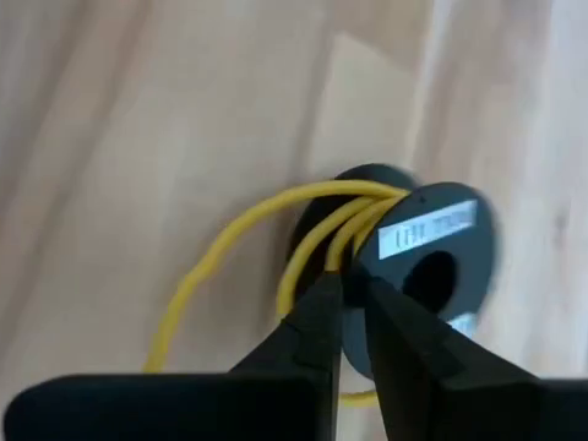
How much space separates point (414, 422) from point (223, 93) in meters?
0.112

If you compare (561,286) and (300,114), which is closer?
(300,114)

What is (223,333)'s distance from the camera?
13.5 centimetres

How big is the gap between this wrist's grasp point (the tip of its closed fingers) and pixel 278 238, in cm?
4.4

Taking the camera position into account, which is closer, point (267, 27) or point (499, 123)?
point (267, 27)

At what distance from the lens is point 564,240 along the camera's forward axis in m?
0.225

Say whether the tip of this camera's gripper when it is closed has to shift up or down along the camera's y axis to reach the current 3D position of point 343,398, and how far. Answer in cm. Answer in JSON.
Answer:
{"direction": "down", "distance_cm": 4.8}

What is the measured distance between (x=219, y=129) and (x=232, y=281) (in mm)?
51

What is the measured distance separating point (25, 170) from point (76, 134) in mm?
16

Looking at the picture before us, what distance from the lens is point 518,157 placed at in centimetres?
20.5

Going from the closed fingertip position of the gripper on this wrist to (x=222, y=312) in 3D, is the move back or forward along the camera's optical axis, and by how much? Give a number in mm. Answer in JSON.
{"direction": "forward", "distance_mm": 27}

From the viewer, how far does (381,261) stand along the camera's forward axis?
0.350 feet

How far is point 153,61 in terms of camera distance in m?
0.124

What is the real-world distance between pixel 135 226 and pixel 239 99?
0.177 feet

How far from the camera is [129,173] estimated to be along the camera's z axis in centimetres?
12.2

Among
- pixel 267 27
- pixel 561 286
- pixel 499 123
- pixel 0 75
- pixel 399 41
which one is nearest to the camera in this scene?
pixel 0 75

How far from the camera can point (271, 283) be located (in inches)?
5.62

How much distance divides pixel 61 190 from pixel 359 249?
8.4cm

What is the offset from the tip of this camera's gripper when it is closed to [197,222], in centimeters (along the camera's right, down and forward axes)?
(-4.8, -1.9, 2.3)

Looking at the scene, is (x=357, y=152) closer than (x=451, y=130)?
Yes

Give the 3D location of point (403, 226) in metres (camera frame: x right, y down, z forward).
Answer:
(0.030, 0.002, 0.107)

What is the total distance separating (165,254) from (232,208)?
2.6 cm

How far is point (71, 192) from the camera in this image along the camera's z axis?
11.5 centimetres

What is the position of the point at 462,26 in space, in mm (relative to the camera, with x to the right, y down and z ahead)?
(81, -93, 184)

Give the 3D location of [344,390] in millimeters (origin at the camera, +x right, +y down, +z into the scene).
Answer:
(20, 67, 155)

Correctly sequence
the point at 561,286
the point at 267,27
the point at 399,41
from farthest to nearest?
the point at 561,286 > the point at 399,41 > the point at 267,27

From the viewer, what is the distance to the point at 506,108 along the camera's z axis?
0.656 ft
